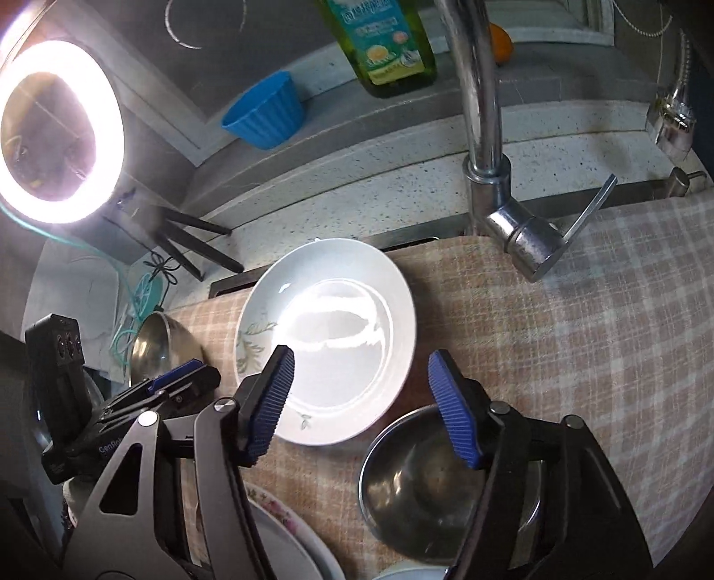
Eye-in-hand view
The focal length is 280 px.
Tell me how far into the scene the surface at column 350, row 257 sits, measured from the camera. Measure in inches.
Approximately 9 in.
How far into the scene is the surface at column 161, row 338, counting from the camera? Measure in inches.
Approximately 11 in.
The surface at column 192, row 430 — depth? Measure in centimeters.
Approximately 6 cm.
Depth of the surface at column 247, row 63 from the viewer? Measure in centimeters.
Approximately 29 cm.
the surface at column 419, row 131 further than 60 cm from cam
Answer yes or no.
No.
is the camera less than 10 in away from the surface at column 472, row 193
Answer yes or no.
Yes.
